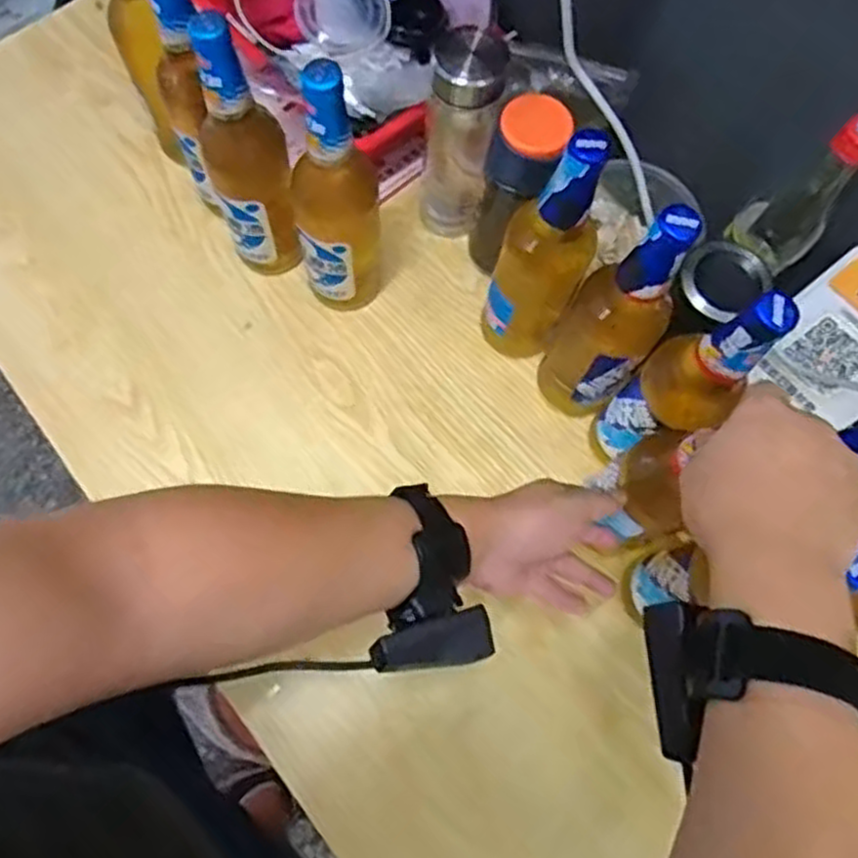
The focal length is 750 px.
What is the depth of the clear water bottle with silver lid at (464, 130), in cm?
68.4
